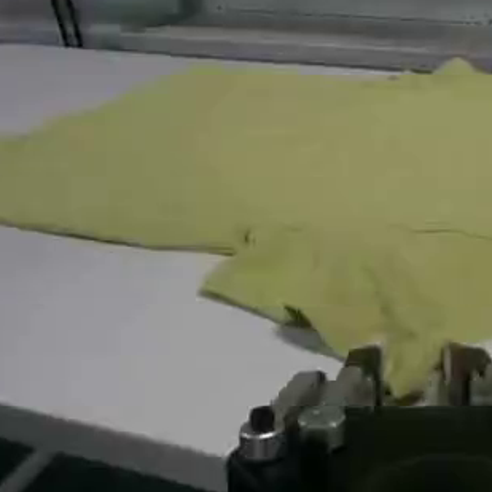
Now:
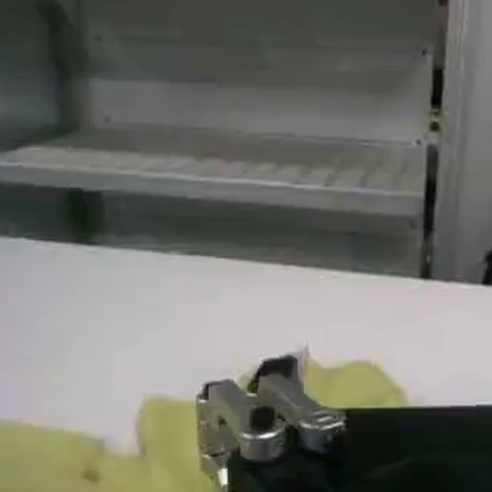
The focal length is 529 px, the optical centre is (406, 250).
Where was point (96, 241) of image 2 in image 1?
hidden
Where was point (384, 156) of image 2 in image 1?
[460, 32]
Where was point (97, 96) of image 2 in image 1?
out of view
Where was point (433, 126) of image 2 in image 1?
out of view
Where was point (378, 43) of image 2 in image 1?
out of view
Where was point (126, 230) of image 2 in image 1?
hidden
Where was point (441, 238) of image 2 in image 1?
out of view
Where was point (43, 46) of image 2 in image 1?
out of view
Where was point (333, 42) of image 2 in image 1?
out of view
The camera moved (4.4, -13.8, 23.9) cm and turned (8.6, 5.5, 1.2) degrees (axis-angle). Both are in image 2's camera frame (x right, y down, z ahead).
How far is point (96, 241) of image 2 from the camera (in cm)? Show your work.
Same point in image 1: hidden, so can't triangulate
Depth by eye ~ 139.4 cm
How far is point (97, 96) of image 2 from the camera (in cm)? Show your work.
Same point in image 1: out of view, so can't triangulate
Depth by eye ~ 129.6 cm
